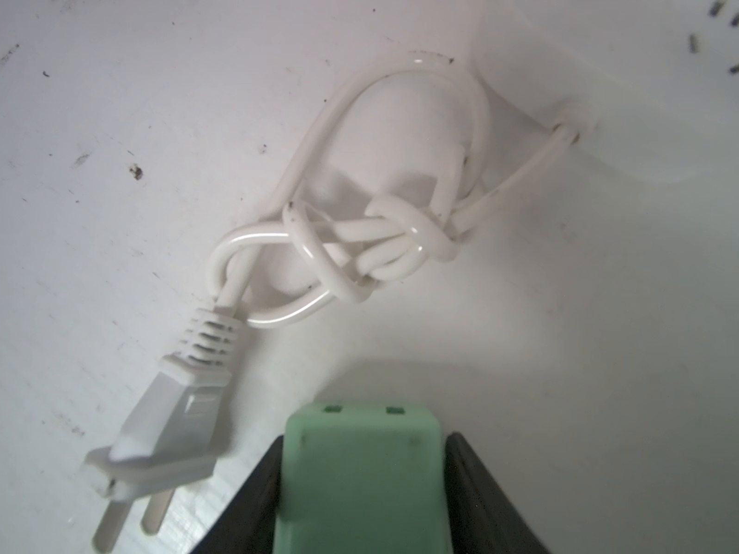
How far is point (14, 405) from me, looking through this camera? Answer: The camera is 4.1in from point (14, 405).
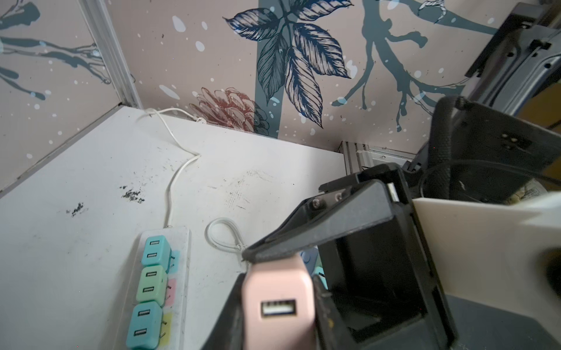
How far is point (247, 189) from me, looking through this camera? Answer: The camera is 18.7in from point (247, 189).
